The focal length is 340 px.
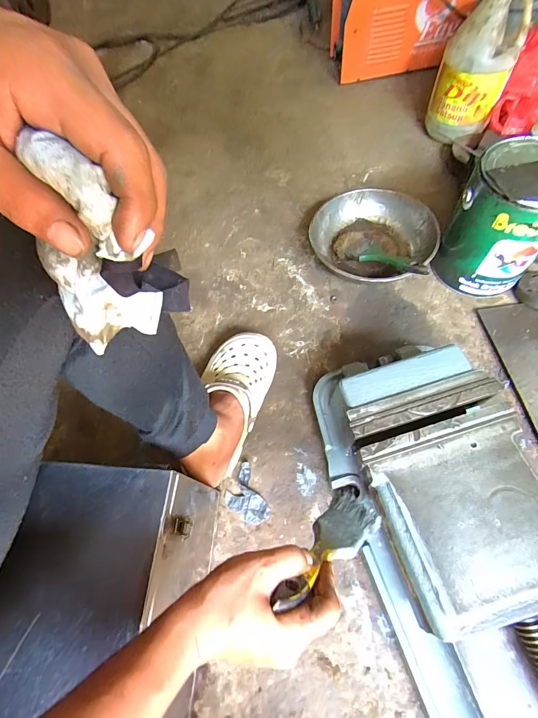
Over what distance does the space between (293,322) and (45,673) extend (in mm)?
575

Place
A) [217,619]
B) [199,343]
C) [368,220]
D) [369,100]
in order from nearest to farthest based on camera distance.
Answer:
[217,619]
[199,343]
[368,220]
[369,100]

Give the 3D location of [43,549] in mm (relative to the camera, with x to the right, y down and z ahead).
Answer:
(-224, 189, 340)

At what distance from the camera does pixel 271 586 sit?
259mm

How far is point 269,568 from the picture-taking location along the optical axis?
0.263 metres

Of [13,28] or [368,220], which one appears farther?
[368,220]

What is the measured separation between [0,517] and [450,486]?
17.33 inches

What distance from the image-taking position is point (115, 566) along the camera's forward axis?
33.0 centimetres

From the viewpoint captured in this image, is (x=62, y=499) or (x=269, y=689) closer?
(x=62, y=499)

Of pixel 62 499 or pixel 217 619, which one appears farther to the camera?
pixel 62 499

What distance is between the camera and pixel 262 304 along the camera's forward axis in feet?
2.345

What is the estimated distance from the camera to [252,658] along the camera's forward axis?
0.822ft

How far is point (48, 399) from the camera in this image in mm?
267

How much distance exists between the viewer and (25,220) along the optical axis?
13.8 centimetres

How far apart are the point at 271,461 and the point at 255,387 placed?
126 mm

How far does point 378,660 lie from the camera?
448 mm

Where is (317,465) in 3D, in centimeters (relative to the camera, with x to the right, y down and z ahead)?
(7.9, 17.2, 55.7)

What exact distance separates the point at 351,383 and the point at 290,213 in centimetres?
53.7

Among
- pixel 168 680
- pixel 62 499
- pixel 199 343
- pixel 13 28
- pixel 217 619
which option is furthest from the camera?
pixel 199 343

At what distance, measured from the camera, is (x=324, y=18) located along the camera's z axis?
3.325 feet

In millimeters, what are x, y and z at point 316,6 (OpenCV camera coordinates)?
(145, -1085, 1057)

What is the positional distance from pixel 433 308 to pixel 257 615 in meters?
0.611

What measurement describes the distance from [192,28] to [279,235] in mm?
1741
